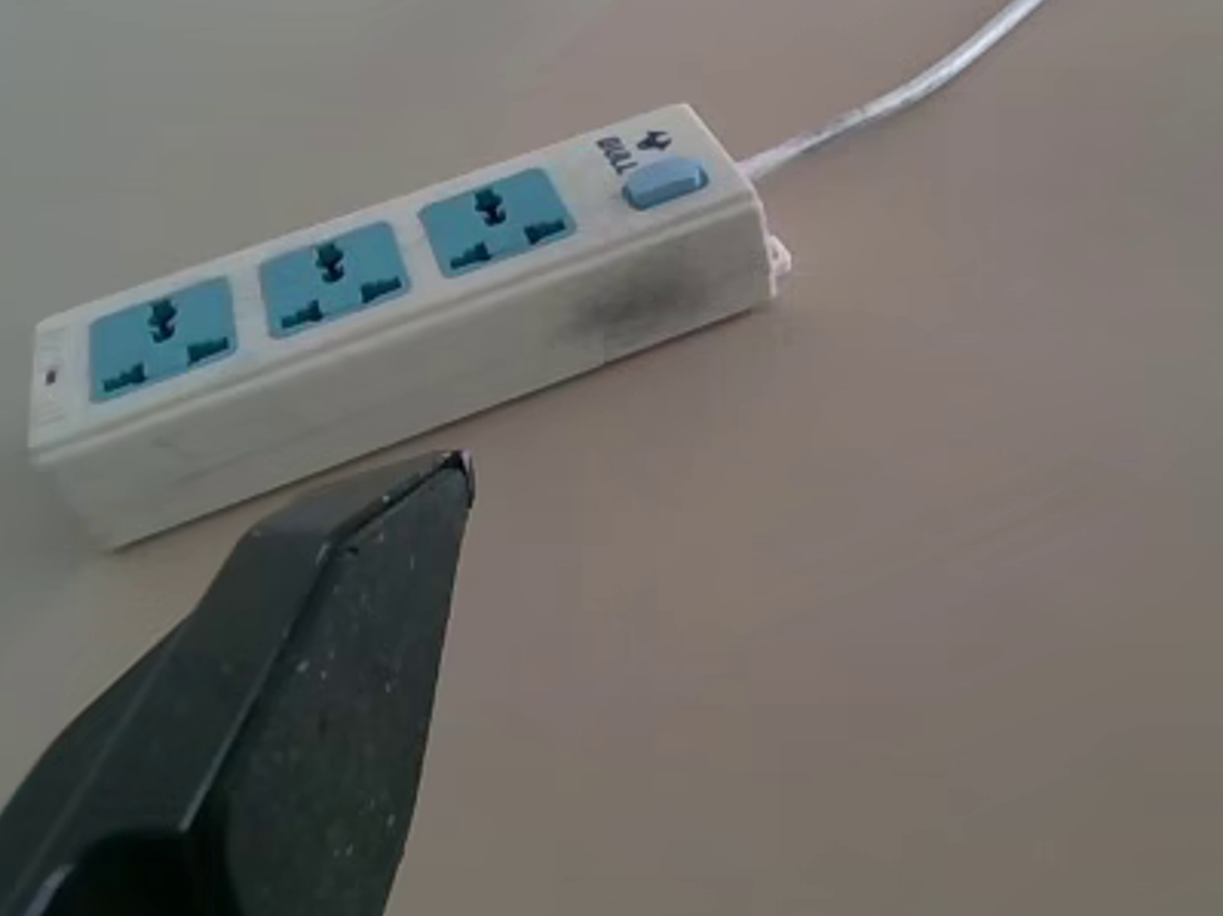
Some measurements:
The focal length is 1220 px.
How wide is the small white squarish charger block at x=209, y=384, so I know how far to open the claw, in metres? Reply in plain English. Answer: Width-wise, the small white squarish charger block at x=209, y=384 comes in at 0.057 m.
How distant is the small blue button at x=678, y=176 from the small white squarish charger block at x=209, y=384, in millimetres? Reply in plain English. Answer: The straight-line distance between the small white squarish charger block at x=209, y=384 and the small blue button at x=678, y=176 is 117 mm.
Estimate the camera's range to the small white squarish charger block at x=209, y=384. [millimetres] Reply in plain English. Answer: The distance from the camera to the small white squarish charger block at x=209, y=384 is 266 mm.
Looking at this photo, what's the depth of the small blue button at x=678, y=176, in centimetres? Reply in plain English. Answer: The z-distance from the camera to the small blue button at x=678, y=176 is 29.2 cm.
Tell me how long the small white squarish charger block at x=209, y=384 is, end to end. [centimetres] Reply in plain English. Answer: The longest visible dimension of the small white squarish charger block at x=209, y=384 is 17.0 cm.
